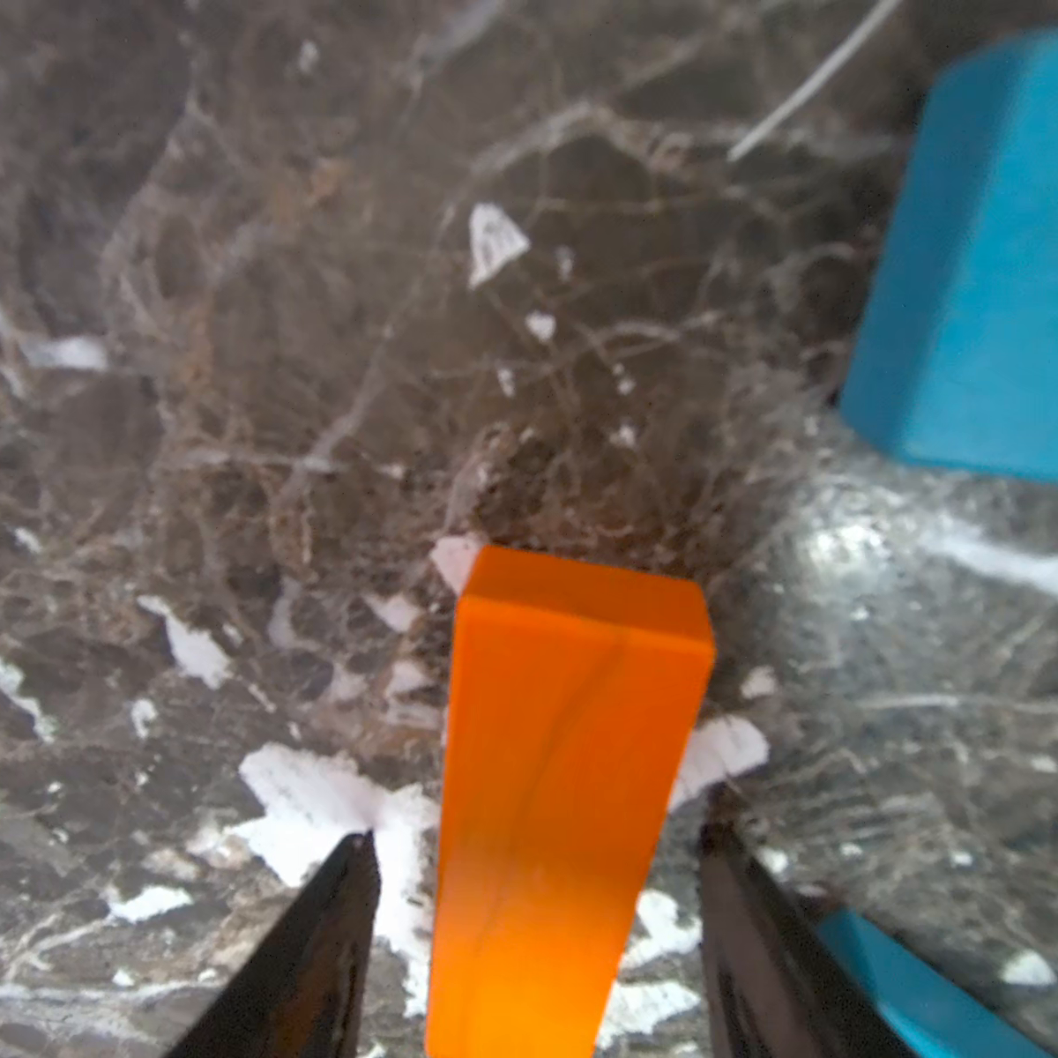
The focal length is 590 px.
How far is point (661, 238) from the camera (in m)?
0.060
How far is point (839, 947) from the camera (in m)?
0.094
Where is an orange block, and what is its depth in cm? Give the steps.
Location: (577, 802)
Edge pixels: (443, 800), (663, 817)
Size in pixels = sqrt((663 - 443)^2 + (817 - 800)^2) = 221 px
True size: about 2.9 cm
Depth = focal length * true size / size in pixels = 590 * 2.9 / 221 = 7.7 cm
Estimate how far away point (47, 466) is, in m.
0.080
